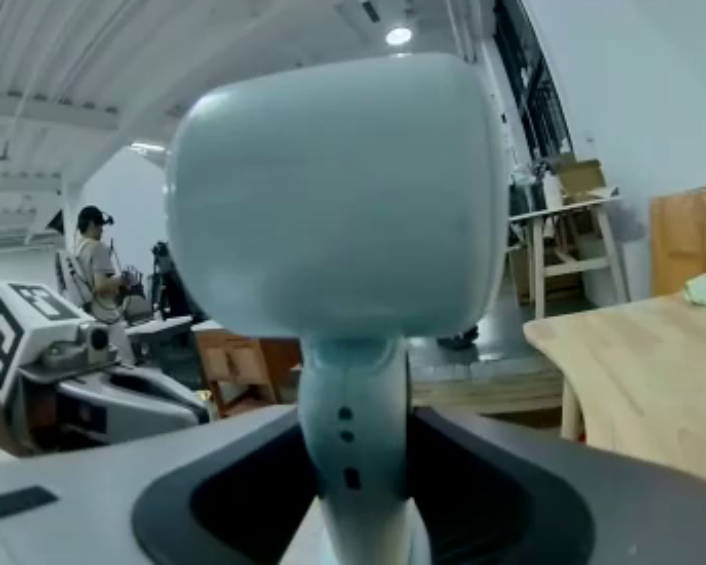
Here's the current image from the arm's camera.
(1) Is the spot at pixel [419, 19] nearer to the camera than the handle seen at [351, 461], or the other way round?
Solution: The handle seen at [351, 461].
(2) Between the spot at pixel [407, 317] and the spot at pixel [489, 360], which is further from where the shot was taken?
Solution: The spot at pixel [489, 360].
(3) Of the spot at pixel [349, 31] and the spot at pixel [464, 266], which lies nearer to the camera?
Solution: The spot at pixel [464, 266].
(4) Could you check which is nearer to the camera, the spot at pixel [514, 132] or the spot at pixel [261, 448]?
Solution: The spot at pixel [261, 448].
(5) Estimate the distance that separates the spot at pixel [261, 448] and the handle seen at [351, 461]. [cm]
Solution: Roughly 2.4 cm.
(6) Between the spot at pixel [464, 266] and the spot at pixel [489, 360], what's the distance? [cm]
Solution: Roughly 177.3 cm.
